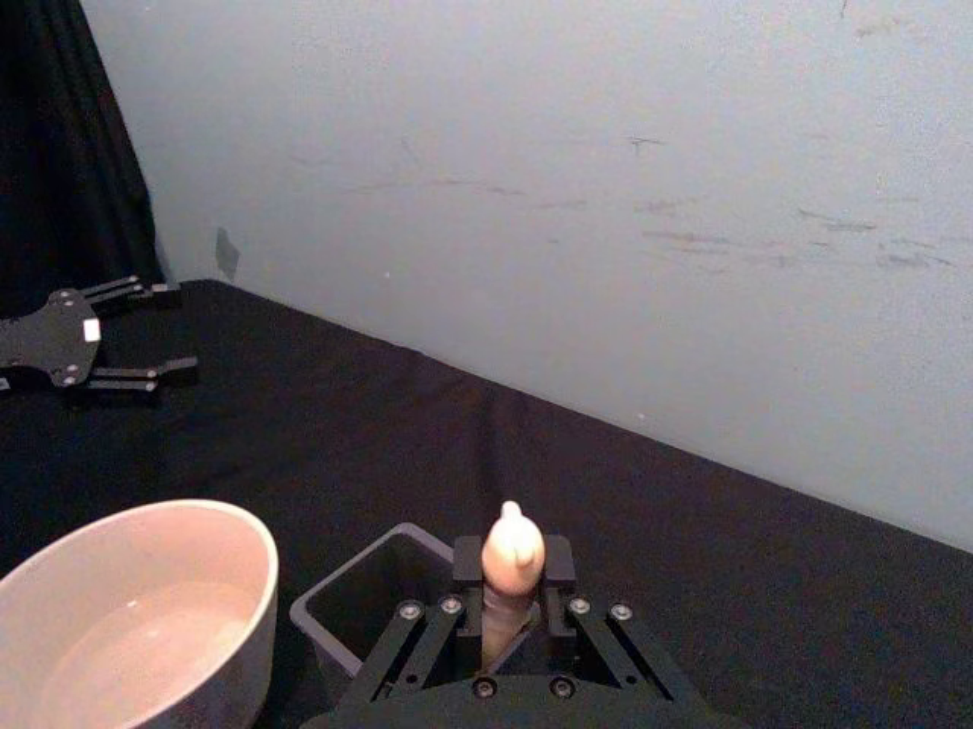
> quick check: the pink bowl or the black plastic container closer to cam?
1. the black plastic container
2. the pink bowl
1
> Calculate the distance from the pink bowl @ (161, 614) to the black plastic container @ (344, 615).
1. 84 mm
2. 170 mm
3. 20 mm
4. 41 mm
2
